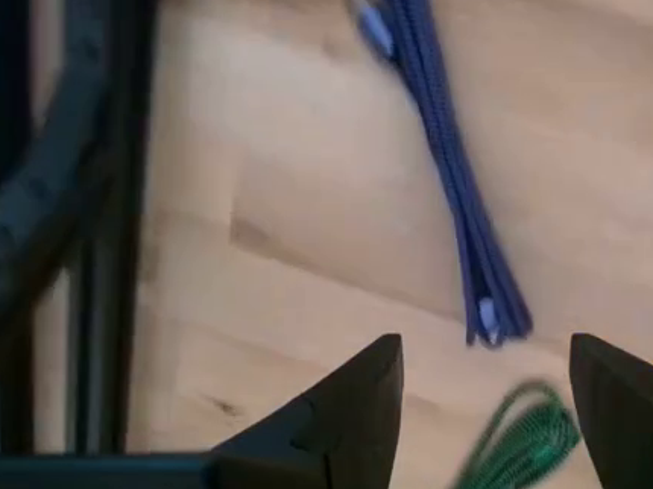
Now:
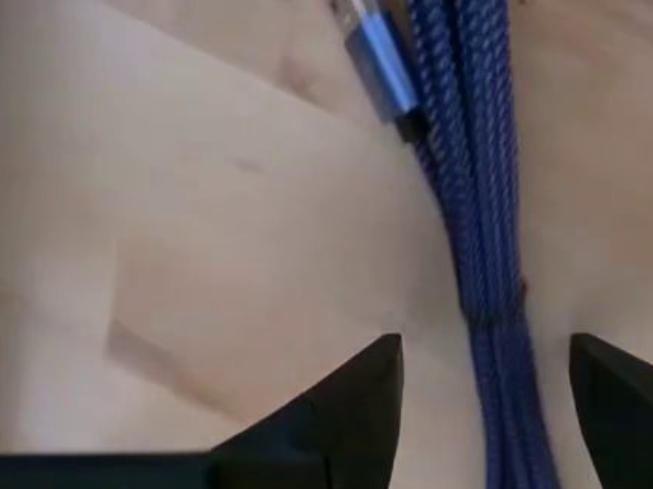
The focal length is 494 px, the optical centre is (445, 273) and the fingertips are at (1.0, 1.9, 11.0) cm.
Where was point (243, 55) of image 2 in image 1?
[304, 40]
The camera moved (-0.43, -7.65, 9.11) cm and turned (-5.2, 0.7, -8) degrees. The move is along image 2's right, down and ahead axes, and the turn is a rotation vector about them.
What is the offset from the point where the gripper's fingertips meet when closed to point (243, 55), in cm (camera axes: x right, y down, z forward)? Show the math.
Same point in image 1: (304, 40)
Lens distortion: small
Corrected for the turn = (304, 40) rotated by (5.2, -0.7, 8) degrees = (329, -37)
Shift in y = -37 - 55 = -92 px
Pixels from centre = -37 - 273 = -310 px
Depth = (focal length * move down - pixels from centre * move ahead) / shift = (494 * (-7.65) - (-310) * 9.11) / (-92) = (-3779.1 - (-2824.1)) / (-92) = -955 / (-92) = 10.4 cm
Right of the camera = (x - centre x) * depth / focal length = (243 - 445) * 10.4 / 494 = -4.3 cm
Down from the camera = (y - centre y) * depth / focal length = (55 - 273) * 10.4 / 494 = -4.6 cm
Offset = (right, down, depth) - fingertips = (-4.3, -4.6, 10.4) - (1.0, 1.9, 11.0) = (-5.3, -6.5, -0.6) cm
Would closing now pinch that exact spot? no
